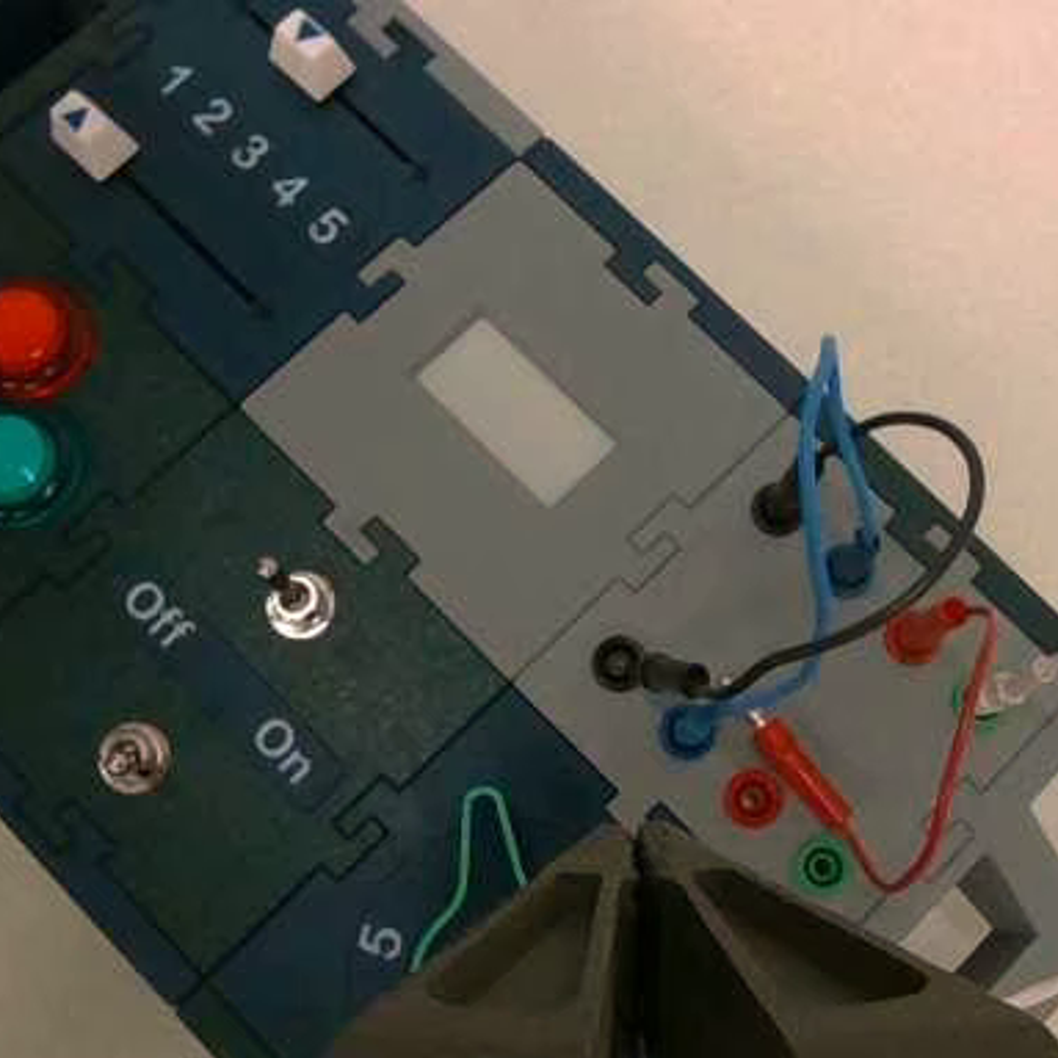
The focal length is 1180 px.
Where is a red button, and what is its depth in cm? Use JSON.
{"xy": [29, 330], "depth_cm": 28.4}
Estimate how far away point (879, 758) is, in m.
0.28
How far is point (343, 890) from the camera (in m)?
0.27
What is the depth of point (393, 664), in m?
0.28
